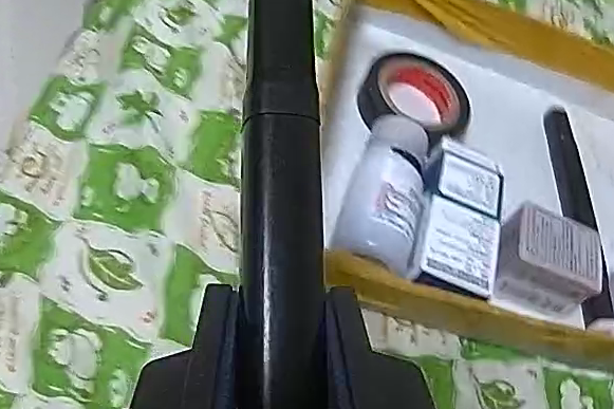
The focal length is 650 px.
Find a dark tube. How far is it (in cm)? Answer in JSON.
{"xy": [281, 347], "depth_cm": 10.4}
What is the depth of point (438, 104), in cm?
34.2
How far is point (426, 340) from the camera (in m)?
0.269
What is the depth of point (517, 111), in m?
0.376
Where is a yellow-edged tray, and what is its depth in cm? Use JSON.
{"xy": [475, 22], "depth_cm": 37.1}
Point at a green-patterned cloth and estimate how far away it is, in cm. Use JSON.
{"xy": [93, 242], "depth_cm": 24.5}
